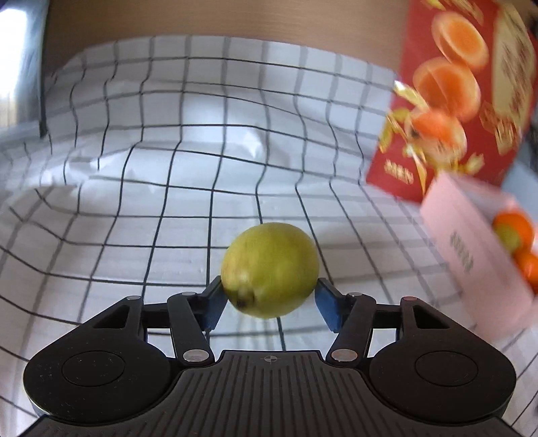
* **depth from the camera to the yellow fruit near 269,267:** 12 cm
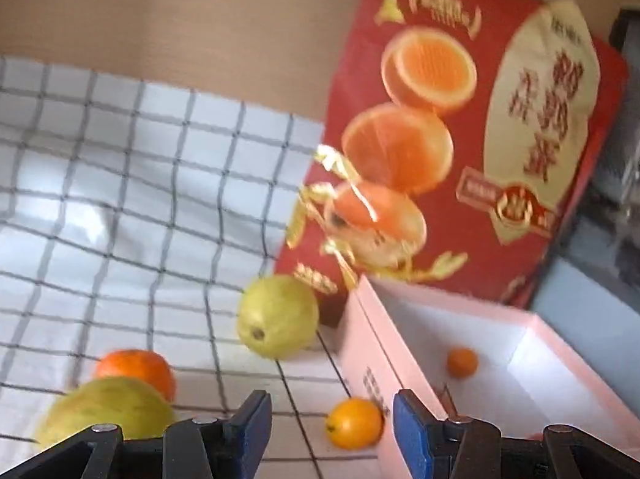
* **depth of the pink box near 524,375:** 43 cm
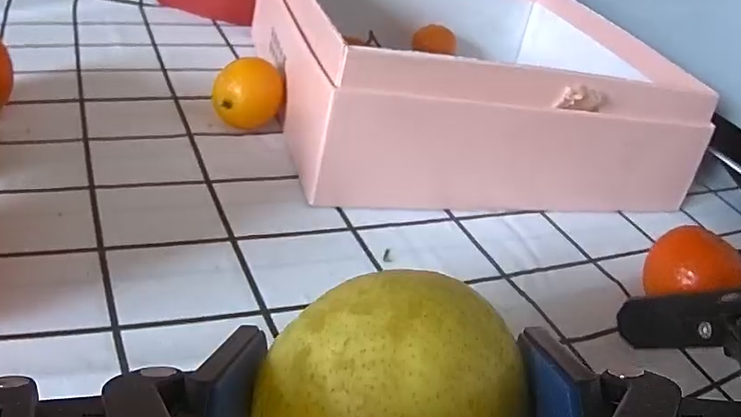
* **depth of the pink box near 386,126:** 26 cm
